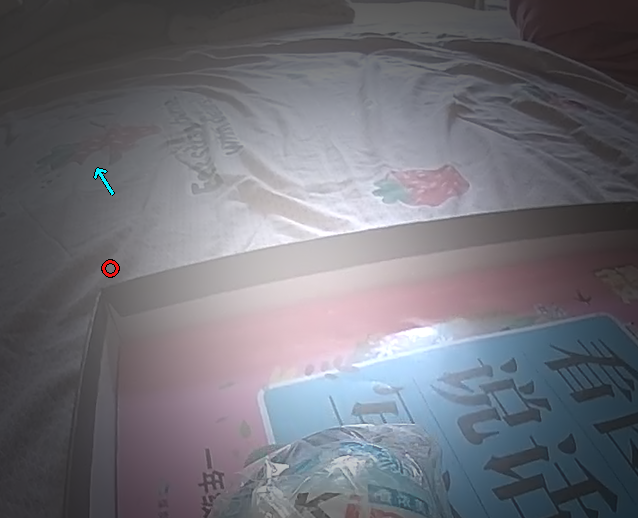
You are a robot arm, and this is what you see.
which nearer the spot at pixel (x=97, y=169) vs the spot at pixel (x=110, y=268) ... spot at pixel (x=110, y=268)
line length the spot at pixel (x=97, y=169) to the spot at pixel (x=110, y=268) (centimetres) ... 16.8
